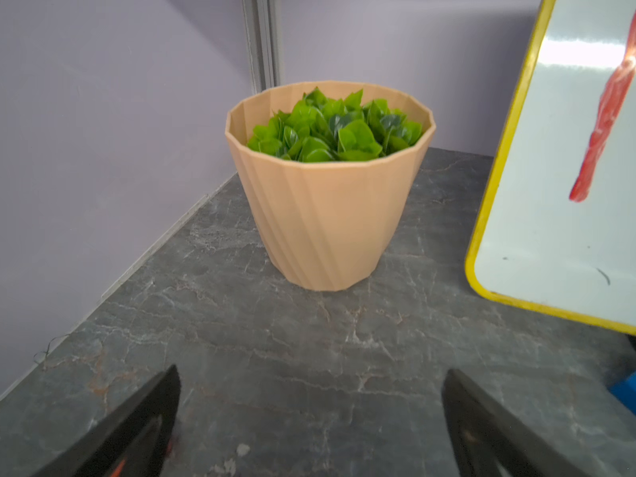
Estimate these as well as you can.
[request] Distance from camera: which is greater, point 223,386 or point 117,132?
[reply] point 117,132
[request] dist point 297,360 to point 117,132? Answer in mm. A rough figure will do.
[reply] around 253 mm
[request] Find the depth of point 311,44. Answer in mm. A rough figure will do.
[reply] around 397 mm
[request] Along the viewing direction, how far away is point 370,297? Answer in mm. A rough figure will do.
[reply] around 226 mm
[request] Can you tell how far point 297,360 is from the camera? Answer in mm. A rough figure will do.
[reply] around 190 mm
[request] Give the depth of point 483,16 relative to the camera. Answer in mm. A rough figure will do.
[reply] around 324 mm
[request] I want to know how far point 121,49 is from the camera. Answer in mm. A rough figure will do.
[reply] around 230 mm
[request] What is the direct line distance between point 483,16 and point 311,44? Answer in mm. A rough figure will do.
[reply] around 219 mm
